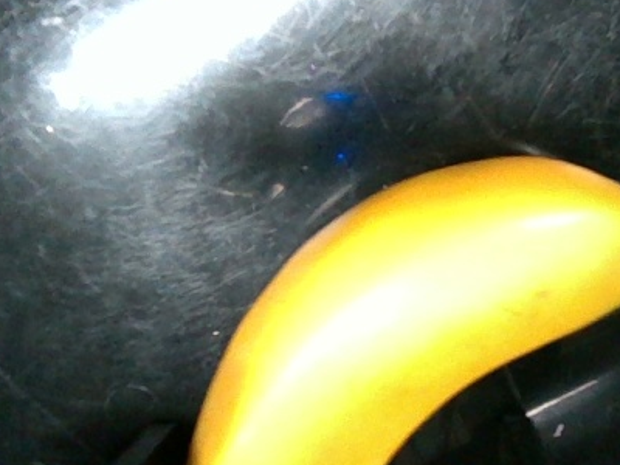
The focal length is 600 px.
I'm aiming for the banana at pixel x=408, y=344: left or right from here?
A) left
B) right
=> B) right
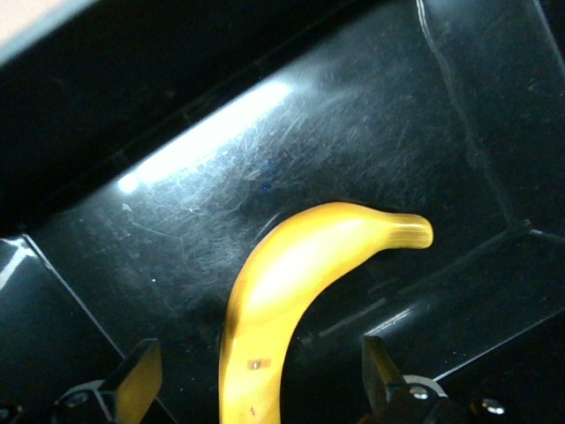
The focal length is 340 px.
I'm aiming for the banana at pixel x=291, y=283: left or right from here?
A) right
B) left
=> A) right
